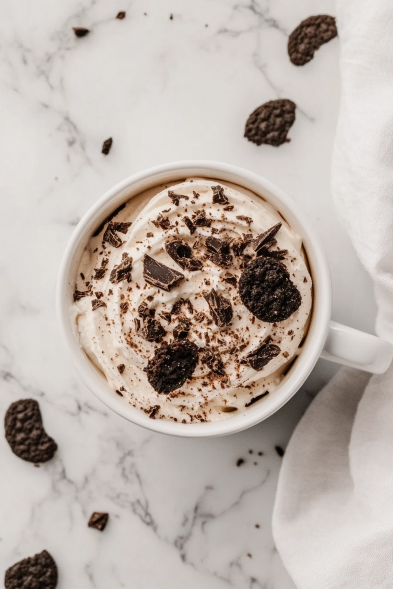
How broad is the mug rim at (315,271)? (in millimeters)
93
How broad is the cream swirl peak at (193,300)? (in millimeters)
80
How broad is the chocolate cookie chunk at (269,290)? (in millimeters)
21
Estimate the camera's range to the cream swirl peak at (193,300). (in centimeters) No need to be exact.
28
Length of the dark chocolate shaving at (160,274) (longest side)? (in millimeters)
13
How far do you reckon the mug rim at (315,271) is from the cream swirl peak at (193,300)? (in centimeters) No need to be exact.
4
